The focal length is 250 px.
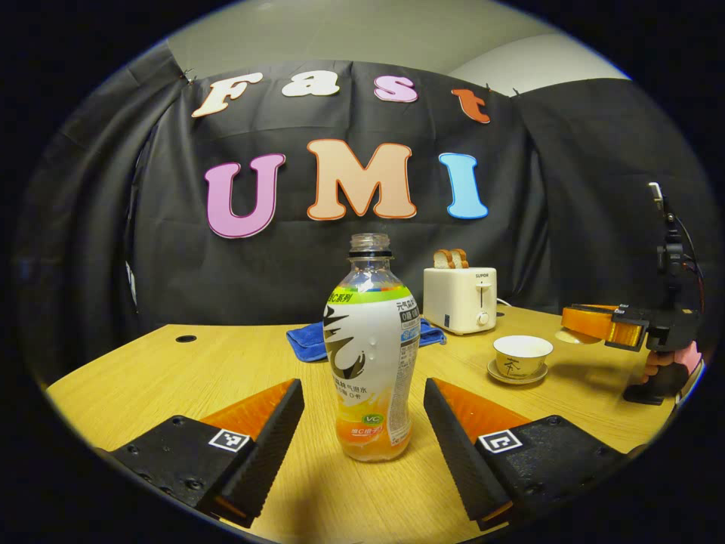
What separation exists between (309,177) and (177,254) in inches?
24.83

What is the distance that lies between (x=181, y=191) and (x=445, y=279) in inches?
42.41

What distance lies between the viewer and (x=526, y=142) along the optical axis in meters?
0.99

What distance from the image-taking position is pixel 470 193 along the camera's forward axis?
943mm

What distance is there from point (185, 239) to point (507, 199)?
1421mm

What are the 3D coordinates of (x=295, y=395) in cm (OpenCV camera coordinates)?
(-4.2, 8.6, 12.7)

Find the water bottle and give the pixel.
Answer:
(367, 355)

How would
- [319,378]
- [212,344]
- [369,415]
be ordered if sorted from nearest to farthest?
[369,415] → [319,378] → [212,344]

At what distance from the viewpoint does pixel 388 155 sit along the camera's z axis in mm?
905

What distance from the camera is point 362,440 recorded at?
0.15 meters

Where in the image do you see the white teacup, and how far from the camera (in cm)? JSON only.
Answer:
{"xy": [522, 353], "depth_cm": 29.0}

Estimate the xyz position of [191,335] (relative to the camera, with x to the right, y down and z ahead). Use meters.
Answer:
(-0.497, 0.204, 0.551)

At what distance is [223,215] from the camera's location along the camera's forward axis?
0.80 meters

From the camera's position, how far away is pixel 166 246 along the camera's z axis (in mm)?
740

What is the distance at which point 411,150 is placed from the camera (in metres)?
0.92

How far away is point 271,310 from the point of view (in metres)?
0.84

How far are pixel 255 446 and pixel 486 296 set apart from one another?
63.2 centimetres

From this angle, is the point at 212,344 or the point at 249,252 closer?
the point at 212,344

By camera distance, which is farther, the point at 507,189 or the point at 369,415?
the point at 507,189
